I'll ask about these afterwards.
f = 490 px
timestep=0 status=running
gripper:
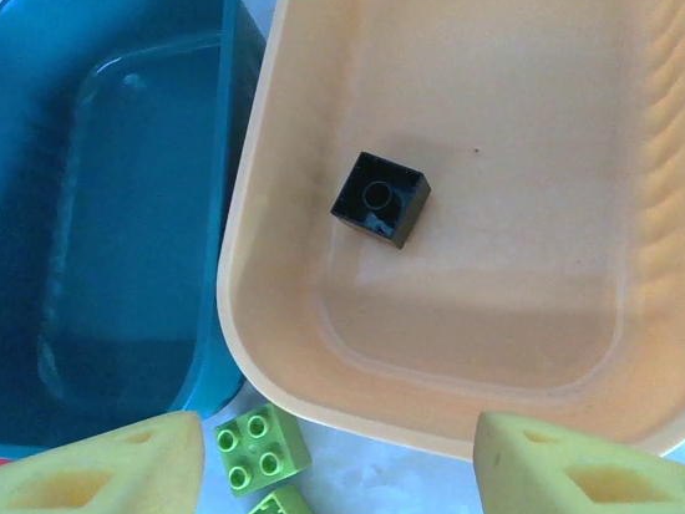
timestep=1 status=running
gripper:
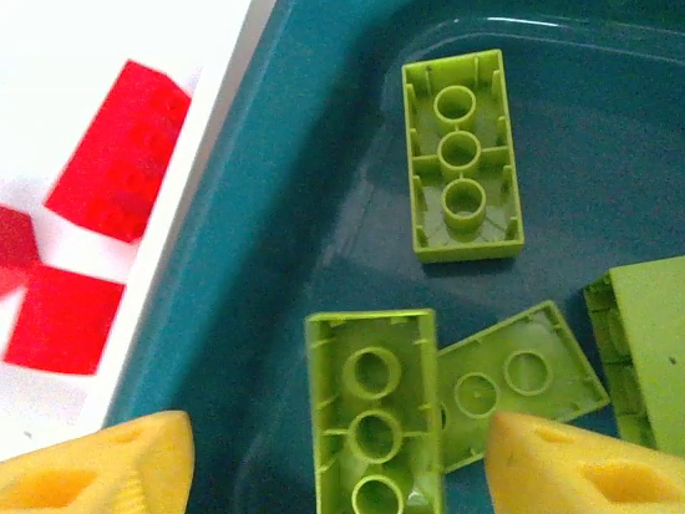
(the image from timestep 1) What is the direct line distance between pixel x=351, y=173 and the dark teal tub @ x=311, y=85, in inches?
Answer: ~1.5 in
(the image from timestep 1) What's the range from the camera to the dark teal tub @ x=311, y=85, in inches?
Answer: ~5.8 in
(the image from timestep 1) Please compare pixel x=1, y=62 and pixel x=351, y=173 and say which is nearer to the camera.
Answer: pixel x=351, y=173
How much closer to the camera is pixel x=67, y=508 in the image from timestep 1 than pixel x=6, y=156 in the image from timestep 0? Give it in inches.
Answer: 8.4 in
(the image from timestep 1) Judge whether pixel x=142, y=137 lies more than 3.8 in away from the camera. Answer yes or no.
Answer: yes
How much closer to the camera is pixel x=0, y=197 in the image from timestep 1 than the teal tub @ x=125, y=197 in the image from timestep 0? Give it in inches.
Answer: 2.6 in
